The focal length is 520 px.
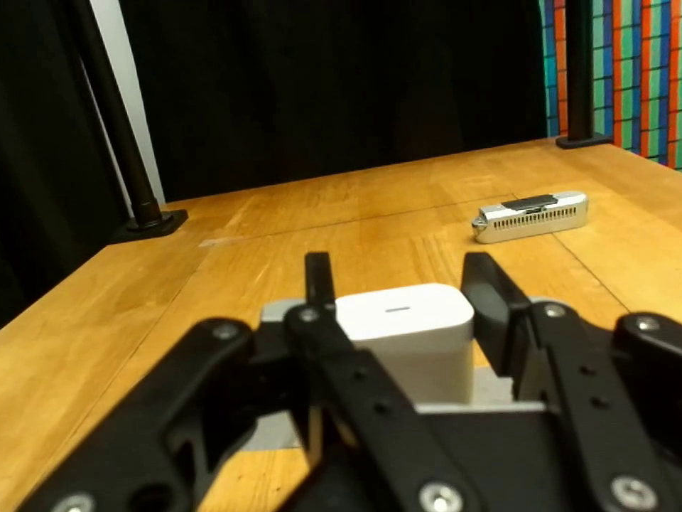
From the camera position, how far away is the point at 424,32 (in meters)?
0.704

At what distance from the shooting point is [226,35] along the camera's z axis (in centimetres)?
70.5

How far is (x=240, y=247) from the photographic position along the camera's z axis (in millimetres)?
537

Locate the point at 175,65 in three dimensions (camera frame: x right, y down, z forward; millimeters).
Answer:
(-231, -266, 722)

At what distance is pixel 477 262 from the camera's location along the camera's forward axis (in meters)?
0.162

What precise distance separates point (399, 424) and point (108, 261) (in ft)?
1.834

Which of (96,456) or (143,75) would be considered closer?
(96,456)

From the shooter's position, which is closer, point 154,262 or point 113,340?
point 113,340

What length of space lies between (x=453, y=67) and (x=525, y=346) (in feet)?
2.194

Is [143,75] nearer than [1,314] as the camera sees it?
No

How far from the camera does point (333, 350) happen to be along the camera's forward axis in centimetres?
10.3

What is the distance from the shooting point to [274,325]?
0.423ft

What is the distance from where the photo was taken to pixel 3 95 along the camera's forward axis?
53.0 centimetres

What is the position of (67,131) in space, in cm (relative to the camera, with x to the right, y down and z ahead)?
(-34.2, -15.5, 64.2)

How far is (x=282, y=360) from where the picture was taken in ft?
0.384

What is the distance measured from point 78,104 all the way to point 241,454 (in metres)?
0.601

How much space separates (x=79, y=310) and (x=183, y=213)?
10.00 inches

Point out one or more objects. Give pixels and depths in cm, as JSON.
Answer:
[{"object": "silver gadget", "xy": [534, 217], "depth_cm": 41.9}]
